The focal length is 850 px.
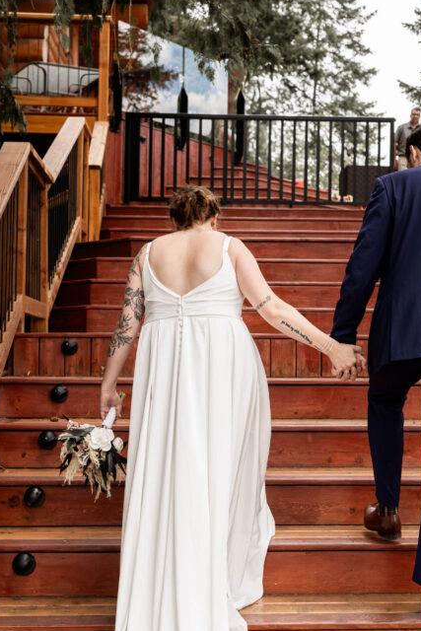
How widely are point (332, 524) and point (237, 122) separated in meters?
9.65

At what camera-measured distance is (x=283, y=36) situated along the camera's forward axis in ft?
52.3

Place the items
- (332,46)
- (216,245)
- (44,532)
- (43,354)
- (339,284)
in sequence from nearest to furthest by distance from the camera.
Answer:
1. (216,245)
2. (44,532)
3. (43,354)
4. (339,284)
5. (332,46)

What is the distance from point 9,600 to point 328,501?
4.30 feet

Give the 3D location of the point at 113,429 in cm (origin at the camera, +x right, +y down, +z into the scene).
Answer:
(-43, 51, 380)

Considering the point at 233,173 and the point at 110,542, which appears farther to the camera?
the point at 233,173

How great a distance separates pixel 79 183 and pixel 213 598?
4434 mm

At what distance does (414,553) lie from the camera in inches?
124

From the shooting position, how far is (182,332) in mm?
2778

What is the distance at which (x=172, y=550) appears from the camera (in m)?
2.62

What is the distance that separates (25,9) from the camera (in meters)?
11.5

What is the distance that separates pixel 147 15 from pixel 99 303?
8123 millimetres

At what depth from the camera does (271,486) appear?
3.48 meters

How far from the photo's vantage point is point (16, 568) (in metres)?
3.22

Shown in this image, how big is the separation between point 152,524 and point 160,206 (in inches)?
237

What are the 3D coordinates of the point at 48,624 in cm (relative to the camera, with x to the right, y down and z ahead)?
(-55, 106, 293)

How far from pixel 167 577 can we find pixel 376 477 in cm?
98

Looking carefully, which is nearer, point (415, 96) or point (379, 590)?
point (379, 590)

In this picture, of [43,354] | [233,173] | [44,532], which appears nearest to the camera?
[44,532]

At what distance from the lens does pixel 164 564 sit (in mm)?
2614

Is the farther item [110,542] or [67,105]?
[67,105]

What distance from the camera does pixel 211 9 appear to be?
6.89m

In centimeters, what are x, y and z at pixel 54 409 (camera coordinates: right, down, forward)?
(-75, 46, 413)
